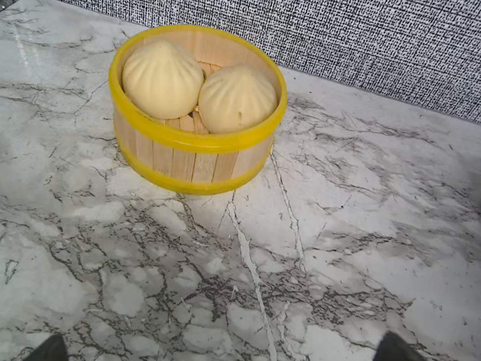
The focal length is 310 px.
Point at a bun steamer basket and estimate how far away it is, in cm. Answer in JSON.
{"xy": [195, 163], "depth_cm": 25.4}
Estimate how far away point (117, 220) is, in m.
0.256
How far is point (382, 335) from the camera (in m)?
0.235
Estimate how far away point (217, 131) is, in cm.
28.2
